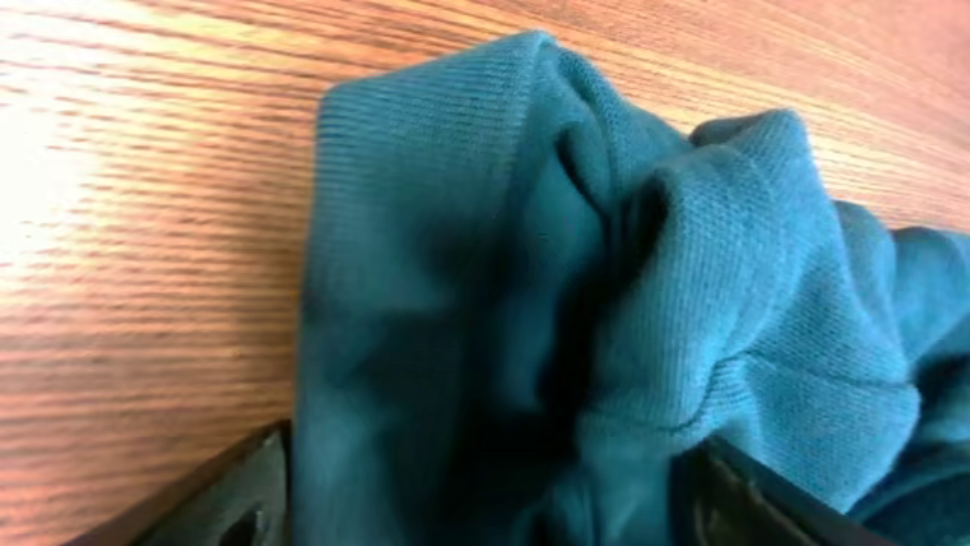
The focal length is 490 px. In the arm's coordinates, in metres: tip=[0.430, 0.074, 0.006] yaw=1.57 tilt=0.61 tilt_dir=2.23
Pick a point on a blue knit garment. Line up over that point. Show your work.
Blue knit garment: at (600, 290)
Going straight down, the gripper lands at: (475, 443)
Error right in the picture ≈ 0.018 m
Error up in the picture ≈ 0.031 m
Picture right, in the arm's axes = (cos(yaw), sin(yaw)) = (cos(1.57), sin(1.57)) = (0.001, 1.000)
Picture up, in the arm's axes = (-sin(yaw), cos(yaw)) = (-1.000, 0.001)
Move = error right × picture right + error up × picture up = 0.018 × (0.001, 1.000) + 0.031 × (-1.000, 0.001) = (-0.031, 0.018) m
Target = tip + move = (0.430, 0.074) + (-0.031, 0.018) = (0.399, 0.092) m
Distance to move = √((-0.031)² + 0.018²) = 0.036 m
Already lined up (within 0.02 m)? 0.036 ≥ 0.02, so no
